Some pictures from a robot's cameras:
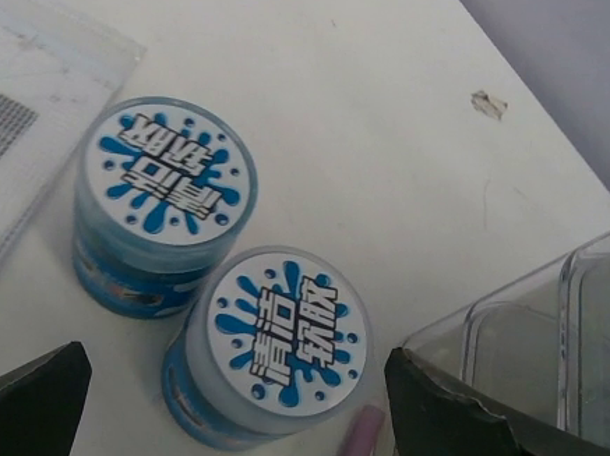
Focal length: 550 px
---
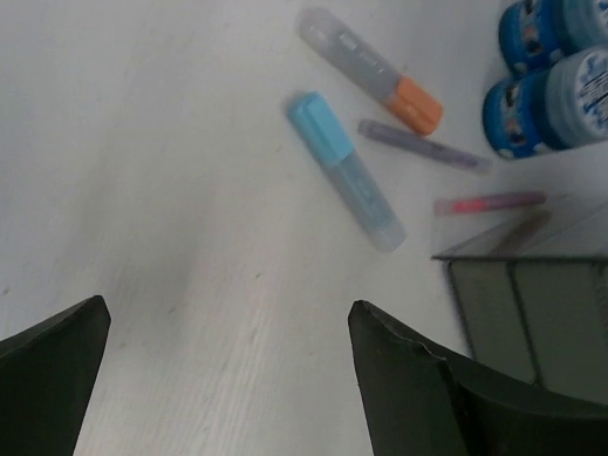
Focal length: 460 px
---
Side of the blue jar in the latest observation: right.
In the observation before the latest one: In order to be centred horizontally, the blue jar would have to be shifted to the right.
